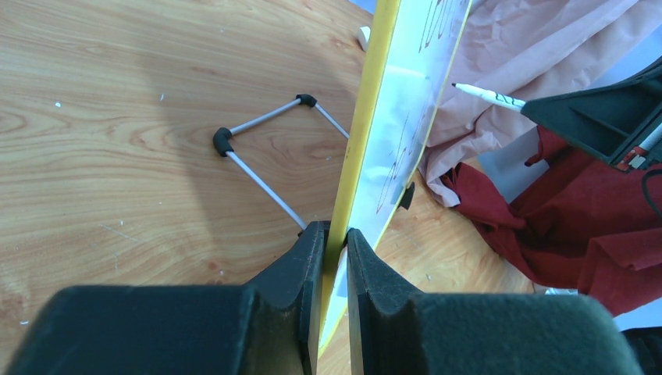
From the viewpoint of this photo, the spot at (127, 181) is 0.20 m away.
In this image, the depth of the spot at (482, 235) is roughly 0.55 m.
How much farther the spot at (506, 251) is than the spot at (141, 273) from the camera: 0.36 m.
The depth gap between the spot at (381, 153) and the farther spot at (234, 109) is 0.14 m.
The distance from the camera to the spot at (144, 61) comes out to 0.25 m.
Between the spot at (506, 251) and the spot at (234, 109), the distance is 0.47 m.
